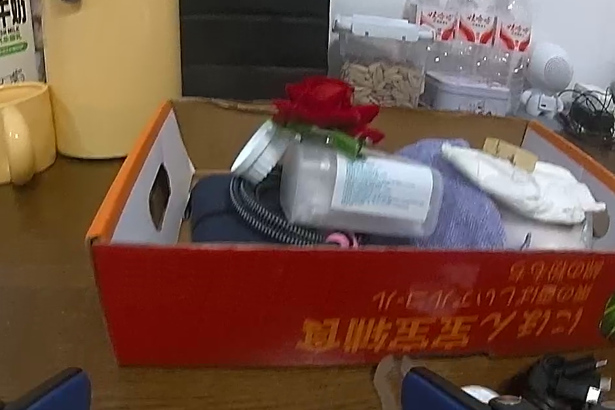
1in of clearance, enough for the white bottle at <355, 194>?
no
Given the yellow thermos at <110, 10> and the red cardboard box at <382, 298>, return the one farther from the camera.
It would be the yellow thermos.
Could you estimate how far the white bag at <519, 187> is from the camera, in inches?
Approximately 9.6in.
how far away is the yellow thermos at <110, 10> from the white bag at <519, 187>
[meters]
Somewhere around 0.355m.
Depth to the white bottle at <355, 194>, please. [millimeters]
That's 247mm.
